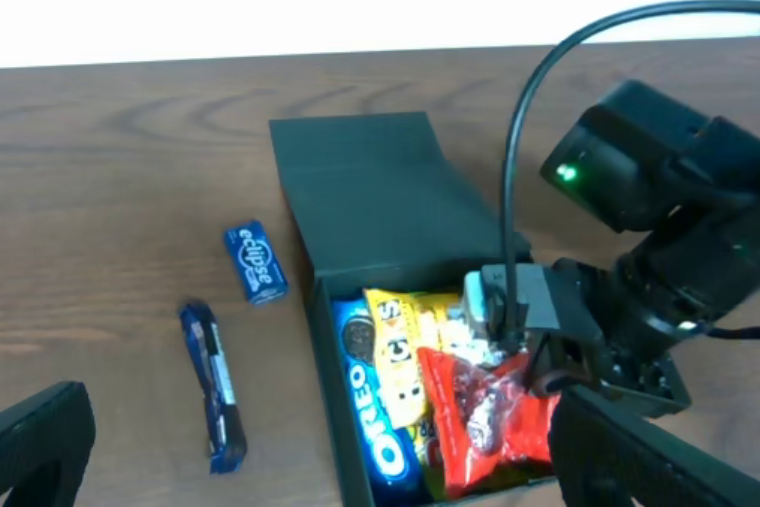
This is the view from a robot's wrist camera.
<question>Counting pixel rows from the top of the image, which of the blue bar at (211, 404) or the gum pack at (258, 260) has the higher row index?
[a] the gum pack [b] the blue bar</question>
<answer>b</answer>
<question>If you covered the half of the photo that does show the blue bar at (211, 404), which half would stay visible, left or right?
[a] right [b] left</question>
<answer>a</answer>
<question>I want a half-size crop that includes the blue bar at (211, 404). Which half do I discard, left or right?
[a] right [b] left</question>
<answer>a</answer>
